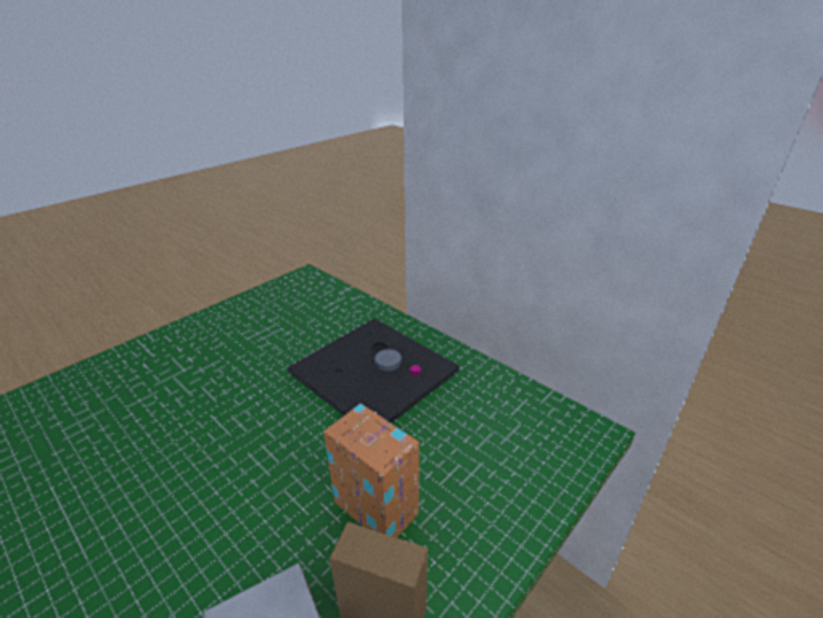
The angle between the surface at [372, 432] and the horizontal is 0°.
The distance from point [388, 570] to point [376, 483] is 93 mm.
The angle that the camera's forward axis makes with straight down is 57°.
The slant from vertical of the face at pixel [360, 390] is 90°.
